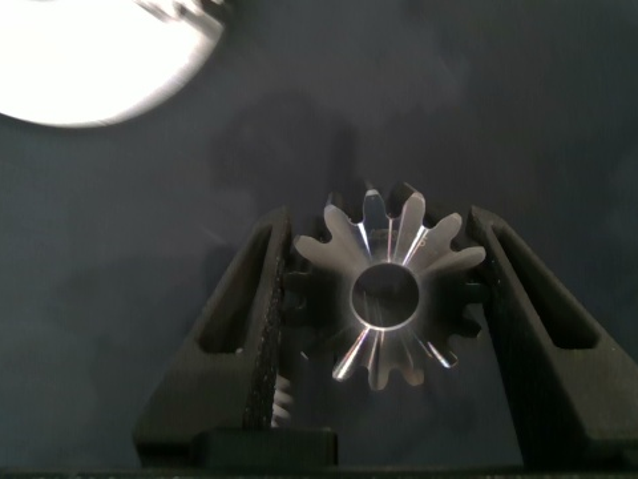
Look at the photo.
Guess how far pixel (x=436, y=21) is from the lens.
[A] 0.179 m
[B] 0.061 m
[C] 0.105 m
A
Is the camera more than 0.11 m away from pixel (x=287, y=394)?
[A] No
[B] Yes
B
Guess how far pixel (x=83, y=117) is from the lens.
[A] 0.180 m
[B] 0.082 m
A
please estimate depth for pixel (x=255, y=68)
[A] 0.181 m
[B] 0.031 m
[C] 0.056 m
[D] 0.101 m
A
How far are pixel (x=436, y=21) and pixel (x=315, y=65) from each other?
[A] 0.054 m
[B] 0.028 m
A
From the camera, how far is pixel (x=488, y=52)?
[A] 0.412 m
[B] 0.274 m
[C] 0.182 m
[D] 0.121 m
C
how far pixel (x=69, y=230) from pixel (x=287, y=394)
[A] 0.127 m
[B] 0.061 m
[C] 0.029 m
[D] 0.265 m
A
